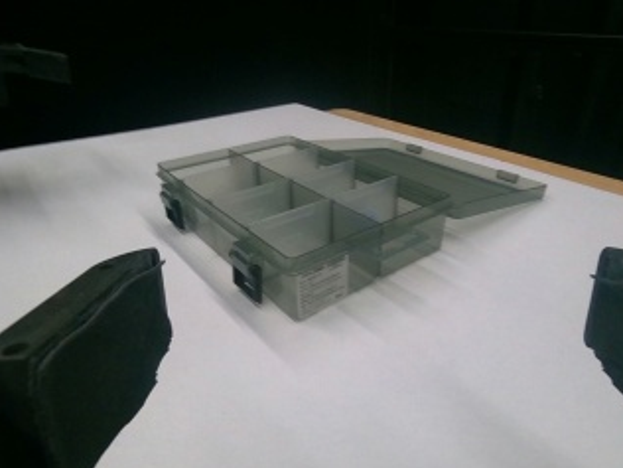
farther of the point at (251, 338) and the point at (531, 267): The point at (531, 267).
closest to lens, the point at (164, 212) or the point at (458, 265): The point at (458, 265).
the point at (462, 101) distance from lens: 152.9 centimeters.
